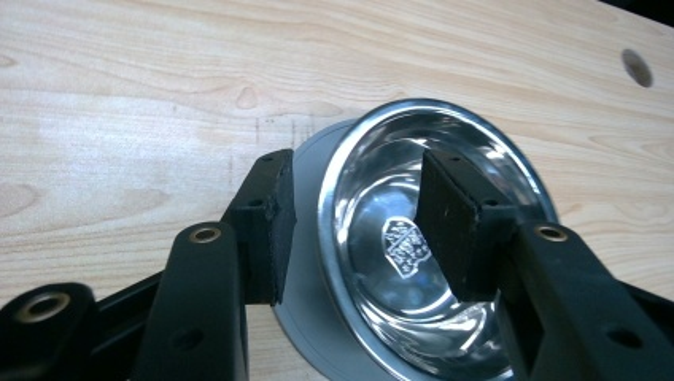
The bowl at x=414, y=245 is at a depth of 20.1 centimeters.
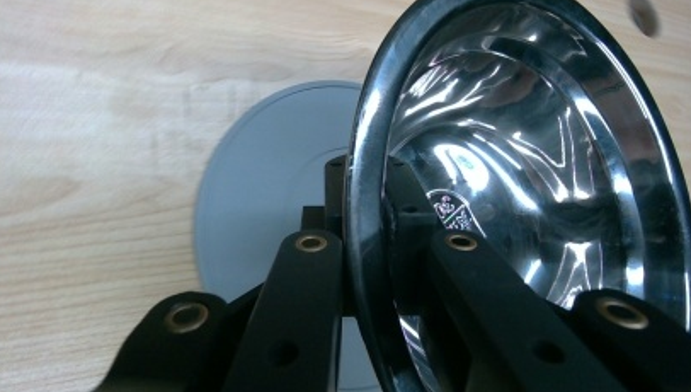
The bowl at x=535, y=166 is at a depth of 16.2 centimeters.
